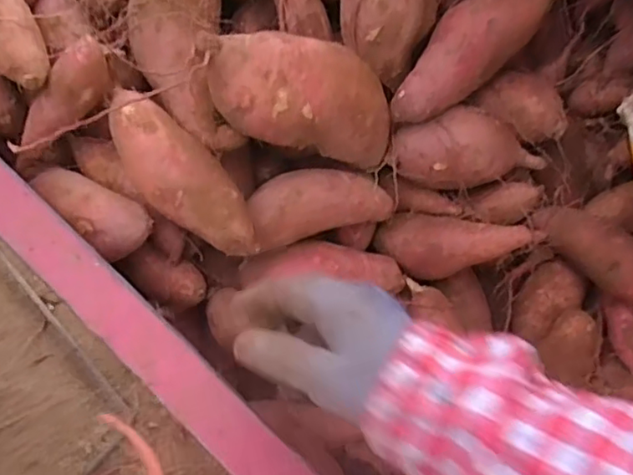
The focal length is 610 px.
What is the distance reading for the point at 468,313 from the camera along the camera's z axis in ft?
1.813

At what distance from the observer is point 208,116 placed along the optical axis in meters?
0.485

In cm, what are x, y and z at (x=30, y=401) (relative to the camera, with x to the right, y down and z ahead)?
(-56.0, 32.2, 119.3)

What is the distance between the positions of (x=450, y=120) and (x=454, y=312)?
0.166m

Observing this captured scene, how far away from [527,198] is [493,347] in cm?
24.0

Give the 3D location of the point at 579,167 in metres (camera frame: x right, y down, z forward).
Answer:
(0.254, -0.067, 0.587)

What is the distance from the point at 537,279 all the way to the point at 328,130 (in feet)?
0.820

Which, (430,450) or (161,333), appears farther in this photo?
(161,333)

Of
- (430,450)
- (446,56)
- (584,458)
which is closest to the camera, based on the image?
(584,458)

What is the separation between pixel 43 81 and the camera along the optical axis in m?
0.444

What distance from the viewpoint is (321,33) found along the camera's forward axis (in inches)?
21.41

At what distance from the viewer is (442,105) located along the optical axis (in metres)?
0.504

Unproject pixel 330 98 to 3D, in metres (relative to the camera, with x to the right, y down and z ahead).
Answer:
(0.011, -0.103, 0.453)

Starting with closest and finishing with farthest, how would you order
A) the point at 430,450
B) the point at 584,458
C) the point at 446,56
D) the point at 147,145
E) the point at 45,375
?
the point at 584,458 → the point at 430,450 → the point at 147,145 → the point at 446,56 → the point at 45,375

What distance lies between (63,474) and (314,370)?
1030 millimetres

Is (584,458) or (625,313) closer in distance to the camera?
(584,458)

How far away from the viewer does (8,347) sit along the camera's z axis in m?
1.210

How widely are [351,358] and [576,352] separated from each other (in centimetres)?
27.8

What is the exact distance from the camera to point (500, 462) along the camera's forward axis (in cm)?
28.1

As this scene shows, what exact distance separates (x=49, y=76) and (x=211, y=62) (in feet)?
0.398

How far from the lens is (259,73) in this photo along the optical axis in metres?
0.437

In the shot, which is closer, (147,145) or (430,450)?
(430,450)

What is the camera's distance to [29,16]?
470 millimetres
